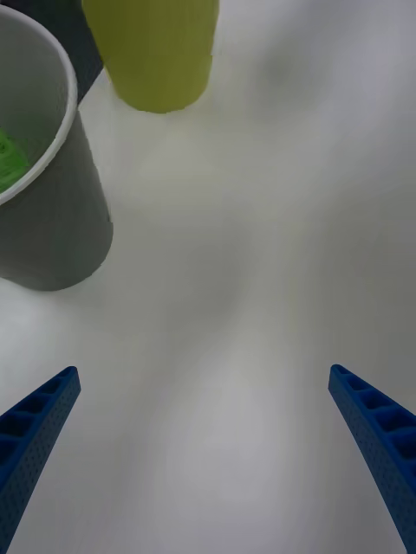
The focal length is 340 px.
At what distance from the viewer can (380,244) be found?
1.547 ft

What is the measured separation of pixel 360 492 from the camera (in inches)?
14.73

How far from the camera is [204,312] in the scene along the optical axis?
0.434m

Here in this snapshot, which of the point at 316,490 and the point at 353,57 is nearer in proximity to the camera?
the point at 316,490

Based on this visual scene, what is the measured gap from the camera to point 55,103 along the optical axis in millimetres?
340

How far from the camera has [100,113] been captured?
0.530 m

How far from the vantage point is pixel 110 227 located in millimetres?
448

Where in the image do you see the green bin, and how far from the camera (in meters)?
(156, 51), 0.423 meters

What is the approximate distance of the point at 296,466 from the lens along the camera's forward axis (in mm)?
381

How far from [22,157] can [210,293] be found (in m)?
0.262

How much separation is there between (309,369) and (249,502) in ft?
0.534

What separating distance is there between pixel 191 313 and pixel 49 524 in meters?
0.272

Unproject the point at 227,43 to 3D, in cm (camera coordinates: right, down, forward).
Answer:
(3.6, -40.9, 58.5)

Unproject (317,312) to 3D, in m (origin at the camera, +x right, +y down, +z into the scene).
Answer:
(0.143, 0.044, 0.438)

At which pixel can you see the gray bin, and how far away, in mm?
[52, 235], 306 mm

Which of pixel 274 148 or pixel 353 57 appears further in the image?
pixel 353 57

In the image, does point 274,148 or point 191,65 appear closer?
point 191,65

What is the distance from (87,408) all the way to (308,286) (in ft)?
1.025

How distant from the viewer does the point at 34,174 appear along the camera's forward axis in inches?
8.94
